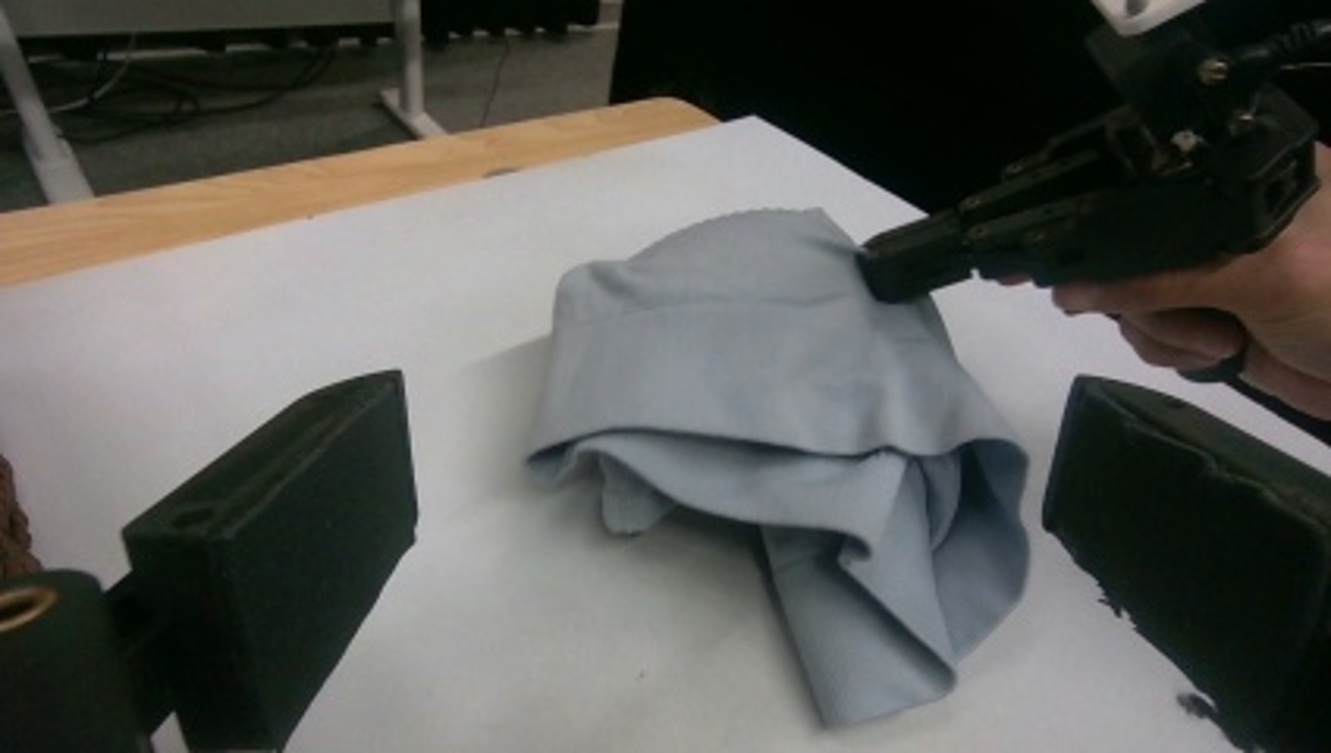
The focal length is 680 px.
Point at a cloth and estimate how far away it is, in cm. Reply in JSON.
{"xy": [764, 400], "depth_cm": 24.1}
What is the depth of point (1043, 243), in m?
0.23
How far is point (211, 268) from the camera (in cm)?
33.6
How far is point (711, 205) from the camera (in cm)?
48.8
